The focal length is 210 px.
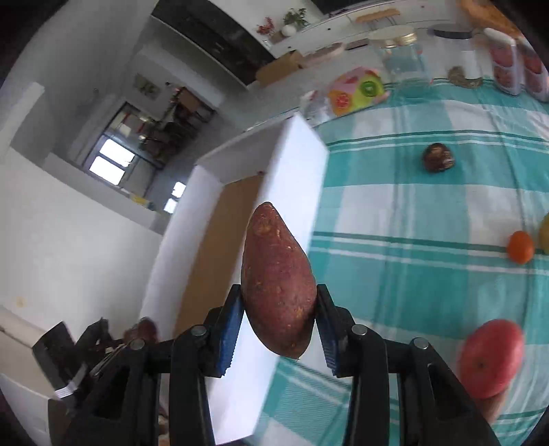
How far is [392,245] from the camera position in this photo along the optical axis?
0.217 metres

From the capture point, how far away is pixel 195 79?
3064mm

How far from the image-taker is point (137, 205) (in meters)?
2.662

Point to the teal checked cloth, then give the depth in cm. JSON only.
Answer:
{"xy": [412, 274], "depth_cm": 18.9}

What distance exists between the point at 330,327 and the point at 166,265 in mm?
427

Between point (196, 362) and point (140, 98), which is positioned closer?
point (196, 362)

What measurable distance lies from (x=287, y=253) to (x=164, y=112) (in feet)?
17.587

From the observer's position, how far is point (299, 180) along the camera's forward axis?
0.905 feet

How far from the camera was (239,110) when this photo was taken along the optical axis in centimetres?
253.1

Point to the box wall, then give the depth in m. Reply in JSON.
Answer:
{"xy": [292, 178], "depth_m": 0.265}

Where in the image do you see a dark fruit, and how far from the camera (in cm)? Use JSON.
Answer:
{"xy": [438, 157], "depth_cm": 19.0}

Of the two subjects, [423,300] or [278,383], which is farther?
[278,383]

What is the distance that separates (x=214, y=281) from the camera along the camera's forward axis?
38.5cm

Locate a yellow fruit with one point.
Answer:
(544, 233)

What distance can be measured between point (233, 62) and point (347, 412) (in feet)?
11.722

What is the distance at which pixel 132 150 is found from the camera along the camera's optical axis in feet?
13.152

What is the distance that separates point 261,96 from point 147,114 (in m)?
3.642

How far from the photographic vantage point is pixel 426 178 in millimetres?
212

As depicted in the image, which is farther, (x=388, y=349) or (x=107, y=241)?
(x=107, y=241)

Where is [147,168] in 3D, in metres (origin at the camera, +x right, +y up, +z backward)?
(-3.297, 1.697, -4.390)

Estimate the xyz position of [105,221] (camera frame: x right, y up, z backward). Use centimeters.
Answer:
(-154.8, 13.1, -142.8)

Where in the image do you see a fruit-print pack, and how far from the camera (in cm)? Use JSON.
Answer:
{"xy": [357, 90], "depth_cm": 30.6}

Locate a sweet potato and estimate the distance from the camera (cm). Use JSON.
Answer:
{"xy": [278, 281], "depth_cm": 9.7}
